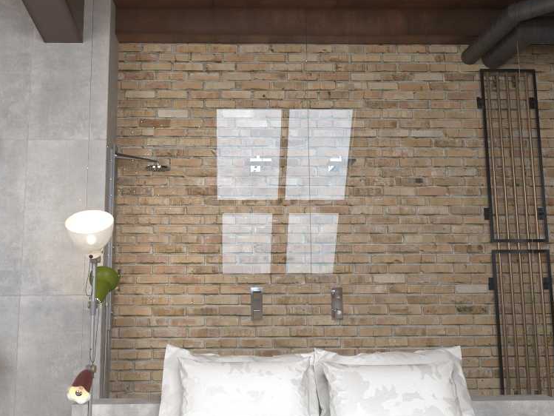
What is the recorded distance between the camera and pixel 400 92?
14.2 ft

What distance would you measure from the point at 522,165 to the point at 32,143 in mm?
3407

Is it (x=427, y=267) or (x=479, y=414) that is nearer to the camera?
(x=479, y=414)

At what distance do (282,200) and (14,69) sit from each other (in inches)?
91.0

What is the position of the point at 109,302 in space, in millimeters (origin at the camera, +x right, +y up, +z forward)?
(-1033, -580, 4009)

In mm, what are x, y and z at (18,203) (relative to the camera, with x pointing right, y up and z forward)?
(-1872, 28, 4654)

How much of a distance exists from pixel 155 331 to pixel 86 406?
1.91ft

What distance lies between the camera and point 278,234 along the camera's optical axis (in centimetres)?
414

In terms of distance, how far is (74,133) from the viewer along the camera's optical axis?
187 inches

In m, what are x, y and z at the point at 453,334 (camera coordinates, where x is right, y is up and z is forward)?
(1.09, -0.78, 4.15)

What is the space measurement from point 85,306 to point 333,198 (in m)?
1.68

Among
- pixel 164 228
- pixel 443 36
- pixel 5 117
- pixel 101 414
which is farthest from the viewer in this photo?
pixel 5 117

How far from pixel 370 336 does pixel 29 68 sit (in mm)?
3106

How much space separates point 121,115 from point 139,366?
61.7 inches

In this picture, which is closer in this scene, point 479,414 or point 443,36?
point 479,414

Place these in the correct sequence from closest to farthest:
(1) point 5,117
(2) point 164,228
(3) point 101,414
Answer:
(3) point 101,414 → (2) point 164,228 → (1) point 5,117

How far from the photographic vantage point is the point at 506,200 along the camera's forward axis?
14.1 ft

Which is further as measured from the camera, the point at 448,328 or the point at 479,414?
the point at 448,328

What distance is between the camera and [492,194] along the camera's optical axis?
14.0 ft

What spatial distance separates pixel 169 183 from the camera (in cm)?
413

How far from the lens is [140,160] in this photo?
413cm

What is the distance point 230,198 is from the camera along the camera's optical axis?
13.6 ft

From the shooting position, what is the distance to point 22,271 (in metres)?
4.60
